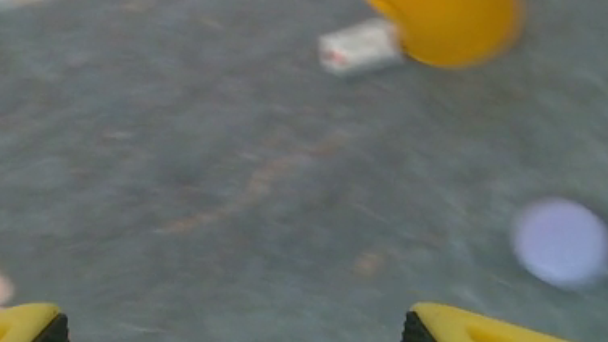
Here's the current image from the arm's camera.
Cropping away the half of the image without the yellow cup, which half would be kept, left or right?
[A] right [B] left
[A] right

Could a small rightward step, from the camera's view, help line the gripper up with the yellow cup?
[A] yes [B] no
[A] yes

